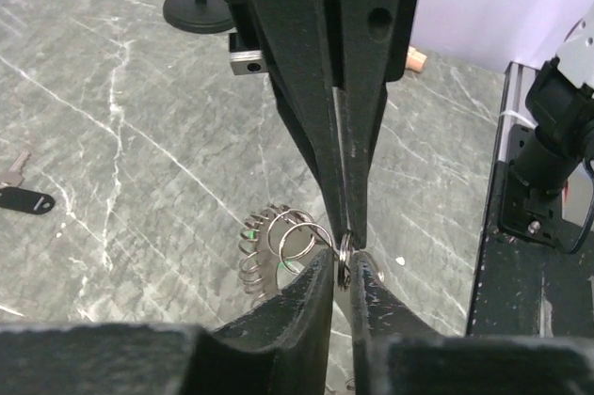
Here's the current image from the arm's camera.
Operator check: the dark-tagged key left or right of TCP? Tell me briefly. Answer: For alignment with the dark-tagged key, the direction of travel is left.
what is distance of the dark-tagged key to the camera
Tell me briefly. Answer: Measured from the camera, the dark-tagged key is 36.0 centimetres away.
